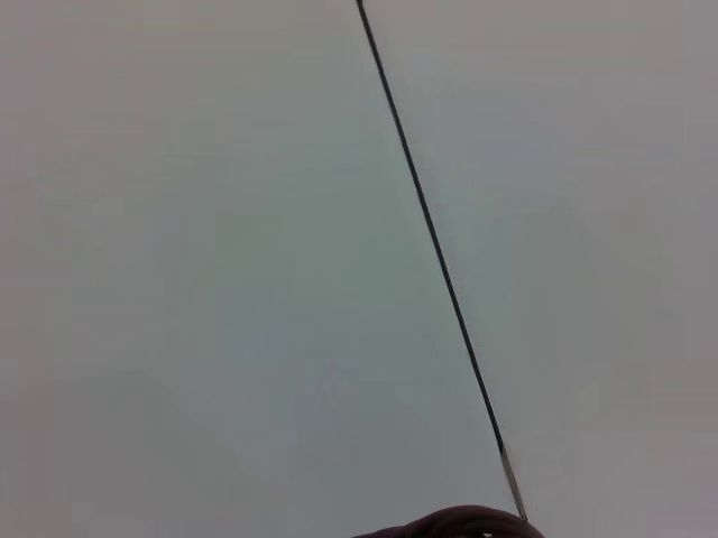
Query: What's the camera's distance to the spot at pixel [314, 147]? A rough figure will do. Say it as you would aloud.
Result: Forty-three centimetres
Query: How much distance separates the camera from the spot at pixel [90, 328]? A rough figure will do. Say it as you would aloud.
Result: Forty-five centimetres
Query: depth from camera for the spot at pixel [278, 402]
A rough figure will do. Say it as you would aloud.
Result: Forty-five centimetres
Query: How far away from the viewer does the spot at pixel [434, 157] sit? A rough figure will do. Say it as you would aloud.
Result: Forty-two centimetres
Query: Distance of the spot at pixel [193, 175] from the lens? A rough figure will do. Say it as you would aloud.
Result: Forty-four centimetres
